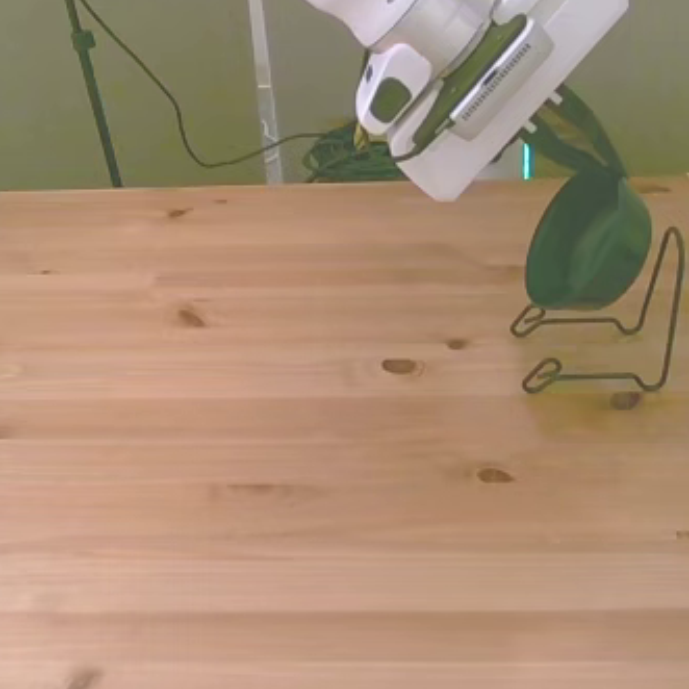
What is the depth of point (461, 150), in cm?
60.0
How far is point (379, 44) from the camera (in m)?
0.549
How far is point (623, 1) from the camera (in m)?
0.557
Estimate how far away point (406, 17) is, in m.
0.528
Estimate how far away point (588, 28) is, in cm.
56.4
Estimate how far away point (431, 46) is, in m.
0.539
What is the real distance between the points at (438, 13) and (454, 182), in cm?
13.3
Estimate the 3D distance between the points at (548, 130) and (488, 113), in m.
0.051
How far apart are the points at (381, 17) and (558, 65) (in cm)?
13.4
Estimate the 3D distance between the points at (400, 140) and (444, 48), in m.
0.076
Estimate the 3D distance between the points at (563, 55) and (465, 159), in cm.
9.9
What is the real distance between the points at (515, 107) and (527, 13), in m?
0.065
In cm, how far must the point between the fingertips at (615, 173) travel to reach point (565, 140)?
5.8
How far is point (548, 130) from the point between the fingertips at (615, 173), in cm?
7.3
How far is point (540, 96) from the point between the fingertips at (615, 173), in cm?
10.0
